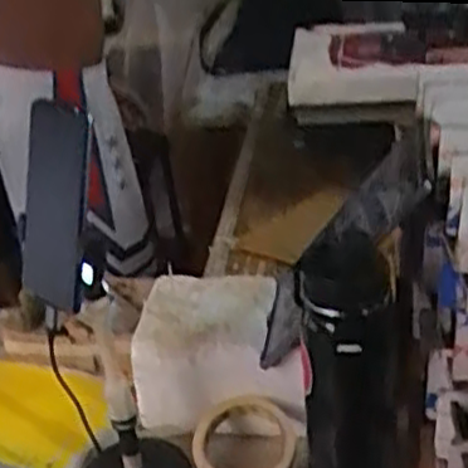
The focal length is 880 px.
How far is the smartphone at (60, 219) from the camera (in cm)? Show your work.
Opposite edges: (63, 101), (51, 307)
Real span across the line of sight ≈ 16.8 cm
Apparent span = √((63 − 51)² + (307 − 101)²) = 206 px
Distance from the camera = focal length × real span / apparent span = 880 × 16.8 / 206 = 71.8 cm
